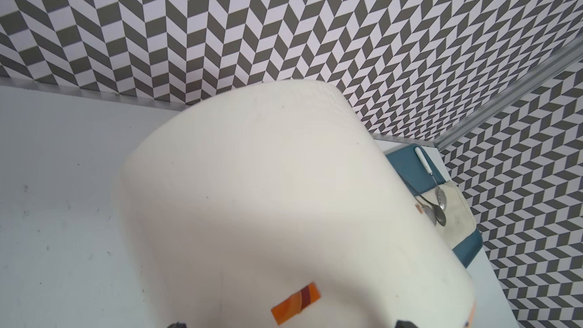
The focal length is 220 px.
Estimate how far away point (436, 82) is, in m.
0.499
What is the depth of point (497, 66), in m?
0.494
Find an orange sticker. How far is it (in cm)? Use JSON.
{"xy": [302, 298], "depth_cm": 9.9}
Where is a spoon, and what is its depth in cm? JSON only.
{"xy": [440, 196], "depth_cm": 56.2}
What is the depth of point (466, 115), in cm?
62.8
